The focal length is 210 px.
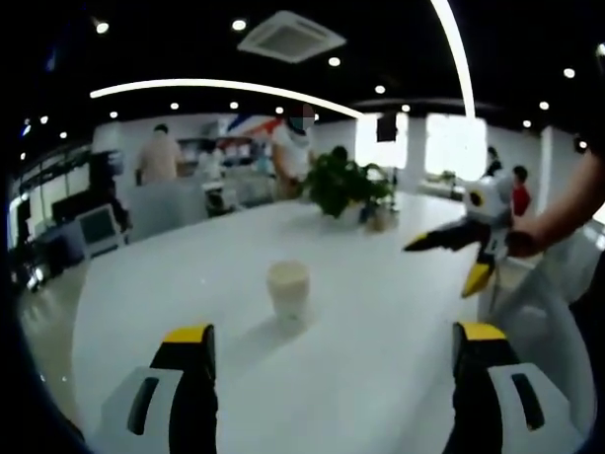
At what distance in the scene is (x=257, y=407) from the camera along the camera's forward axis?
0.196 m

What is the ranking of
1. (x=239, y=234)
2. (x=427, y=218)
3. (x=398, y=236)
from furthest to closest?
1. (x=427, y=218)
2. (x=239, y=234)
3. (x=398, y=236)

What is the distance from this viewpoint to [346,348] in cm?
29.3

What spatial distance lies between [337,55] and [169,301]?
12.379 ft

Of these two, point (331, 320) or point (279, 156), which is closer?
point (331, 320)

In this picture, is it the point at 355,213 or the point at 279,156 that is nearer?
the point at 355,213

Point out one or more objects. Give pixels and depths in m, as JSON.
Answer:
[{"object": "white table", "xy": [365, 380], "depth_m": 0.230}, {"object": "pale paper cup", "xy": [289, 287], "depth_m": 0.298}, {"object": "potted green plant", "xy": [341, 186], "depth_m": 0.754}]

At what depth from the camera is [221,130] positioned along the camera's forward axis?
4536 mm

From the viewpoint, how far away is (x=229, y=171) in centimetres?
242.2

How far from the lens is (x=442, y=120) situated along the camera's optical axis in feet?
12.416

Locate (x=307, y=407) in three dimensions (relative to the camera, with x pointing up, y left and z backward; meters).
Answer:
(-0.230, 0.002, -0.197)

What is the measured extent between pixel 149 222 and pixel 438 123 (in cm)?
561.1

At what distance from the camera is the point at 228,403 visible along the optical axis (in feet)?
0.645

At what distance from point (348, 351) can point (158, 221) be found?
1.022m

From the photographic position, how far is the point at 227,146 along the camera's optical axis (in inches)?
183.82

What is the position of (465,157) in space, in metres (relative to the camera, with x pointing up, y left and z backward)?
(1.707, -3.717, -3.617)

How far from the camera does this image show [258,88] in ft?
10.583

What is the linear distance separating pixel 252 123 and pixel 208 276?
541.5 centimetres
